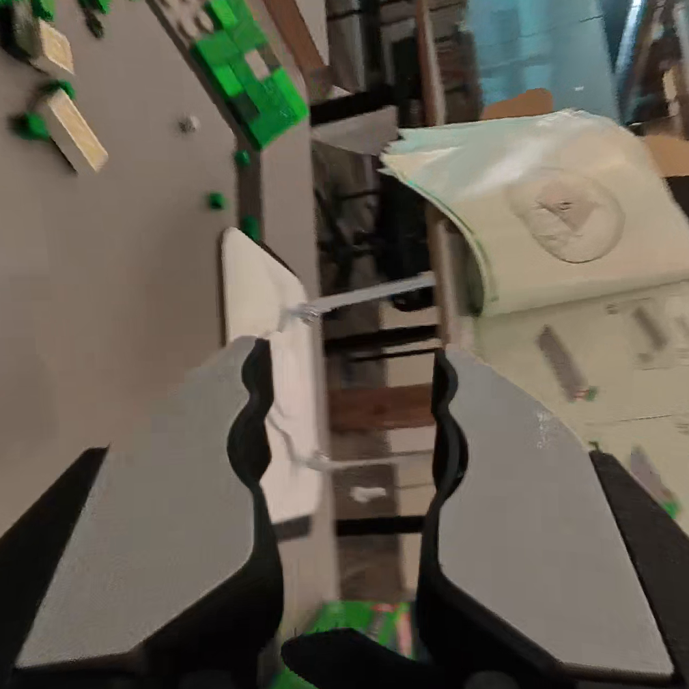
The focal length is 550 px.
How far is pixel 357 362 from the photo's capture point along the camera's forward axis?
336.9 cm

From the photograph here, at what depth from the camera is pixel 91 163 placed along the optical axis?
0.903 feet

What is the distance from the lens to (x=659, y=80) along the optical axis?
14.110 feet

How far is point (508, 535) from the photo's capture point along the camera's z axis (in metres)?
0.075

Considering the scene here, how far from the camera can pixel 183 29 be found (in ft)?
0.530

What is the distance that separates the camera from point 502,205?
0.365m

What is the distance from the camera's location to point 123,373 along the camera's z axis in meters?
0.288

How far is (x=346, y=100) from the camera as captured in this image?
7.885 ft

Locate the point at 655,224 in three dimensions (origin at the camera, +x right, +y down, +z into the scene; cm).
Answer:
(22.0, -8.3, 39.4)

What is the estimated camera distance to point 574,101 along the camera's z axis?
4295 mm
